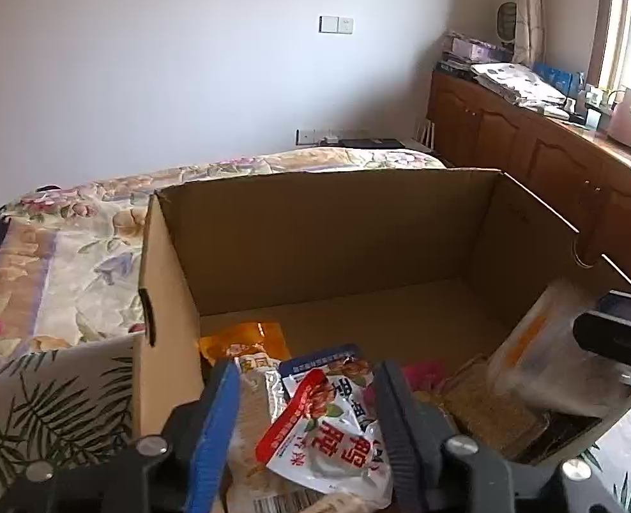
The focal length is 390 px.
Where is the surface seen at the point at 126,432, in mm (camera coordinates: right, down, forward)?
(-135, 125, 237)

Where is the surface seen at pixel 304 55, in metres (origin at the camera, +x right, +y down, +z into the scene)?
(-0.052, -0.996, 1.760)

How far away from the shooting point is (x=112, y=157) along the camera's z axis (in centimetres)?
175.1

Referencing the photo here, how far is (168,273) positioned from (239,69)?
1.75 metres

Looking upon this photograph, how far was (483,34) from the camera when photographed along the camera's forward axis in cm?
191.3

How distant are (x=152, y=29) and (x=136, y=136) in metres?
0.54

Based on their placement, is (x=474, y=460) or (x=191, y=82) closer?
(x=474, y=460)

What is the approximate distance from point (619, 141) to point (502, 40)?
100.9 centimetres

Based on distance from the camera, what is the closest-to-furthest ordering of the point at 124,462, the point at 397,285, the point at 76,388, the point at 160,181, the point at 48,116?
the point at 124,462, the point at 76,388, the point at 397,285, the point at 160,181, the point at 48,116

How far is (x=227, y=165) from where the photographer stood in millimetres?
1196

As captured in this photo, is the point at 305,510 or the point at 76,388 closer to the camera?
the point at 305,510

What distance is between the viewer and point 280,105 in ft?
6.20

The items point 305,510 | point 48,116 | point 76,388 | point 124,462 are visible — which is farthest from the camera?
point 48,116

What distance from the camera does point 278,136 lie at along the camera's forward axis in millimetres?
1996

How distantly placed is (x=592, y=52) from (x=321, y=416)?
200.6 cm

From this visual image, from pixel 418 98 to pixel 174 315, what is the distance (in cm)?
219.0

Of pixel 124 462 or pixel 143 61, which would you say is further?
pixel 143 61

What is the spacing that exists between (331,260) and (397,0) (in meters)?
1.95

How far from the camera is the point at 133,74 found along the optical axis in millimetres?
1546

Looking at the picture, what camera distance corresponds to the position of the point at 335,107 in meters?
1.99

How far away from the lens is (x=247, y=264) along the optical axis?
31.7cm

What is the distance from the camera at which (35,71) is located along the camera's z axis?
4.376 ft

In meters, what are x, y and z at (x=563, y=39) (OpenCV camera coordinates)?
(1.240, -1.097, 1.446)
